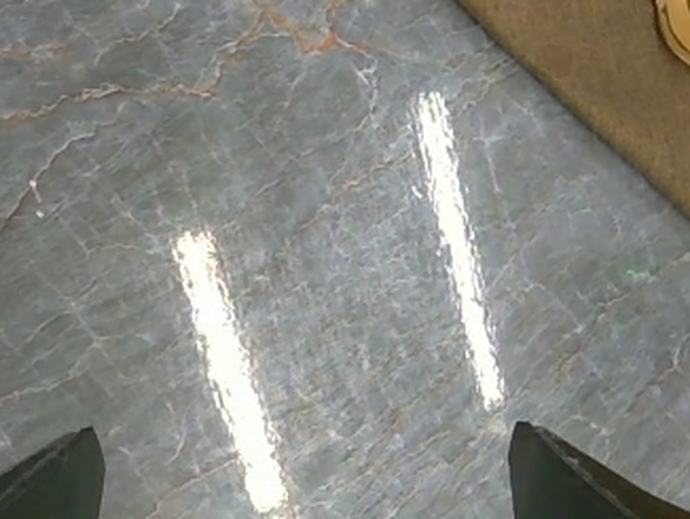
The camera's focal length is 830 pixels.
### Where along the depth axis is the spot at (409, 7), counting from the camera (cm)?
around 32.7 cm

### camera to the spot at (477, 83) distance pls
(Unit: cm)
around 34.3 cm

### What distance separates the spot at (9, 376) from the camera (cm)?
around 26.3 cm

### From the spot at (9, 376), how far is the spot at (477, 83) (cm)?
around 21.1 cm

